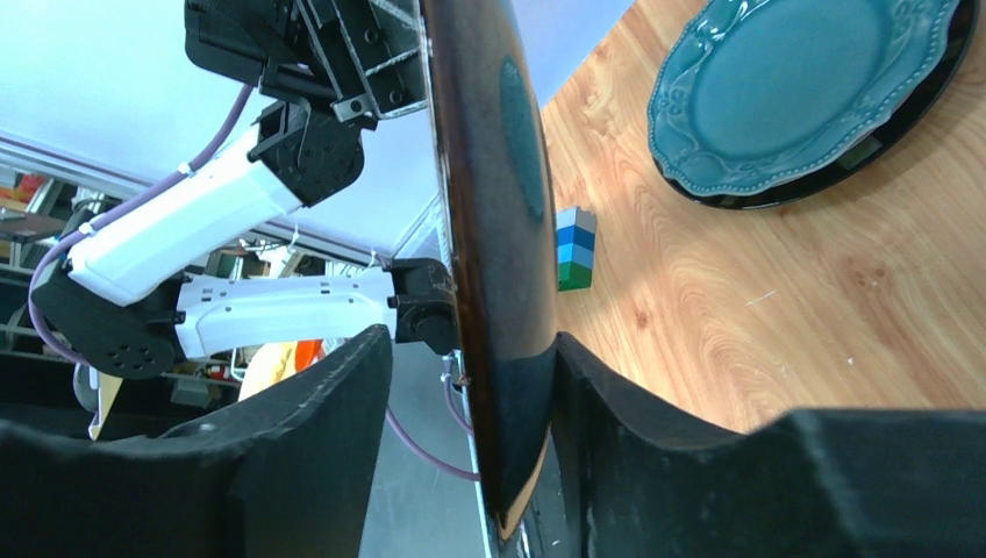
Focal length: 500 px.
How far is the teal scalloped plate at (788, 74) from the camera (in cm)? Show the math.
Real size ≈ 19.0 cm
Opposite edges: (651, 98), (905, 98)
Size in the image = 905 - 651 = 254 px
Distance from the camera = focal length · real size / size in the image = 500 · 19.0 / 254 = 37.4 cm
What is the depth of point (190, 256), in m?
0.396
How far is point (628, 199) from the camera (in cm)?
49.5
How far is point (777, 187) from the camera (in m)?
0.346
